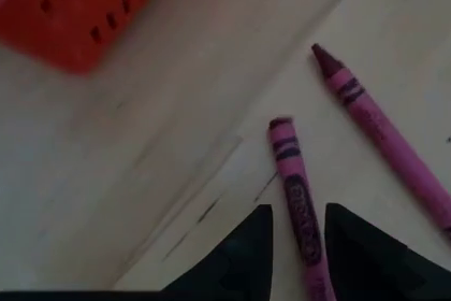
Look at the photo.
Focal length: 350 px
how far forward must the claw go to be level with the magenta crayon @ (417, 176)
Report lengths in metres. 0.016 m.
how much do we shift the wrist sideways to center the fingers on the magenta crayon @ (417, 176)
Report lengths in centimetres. Right by 4.2 cm.
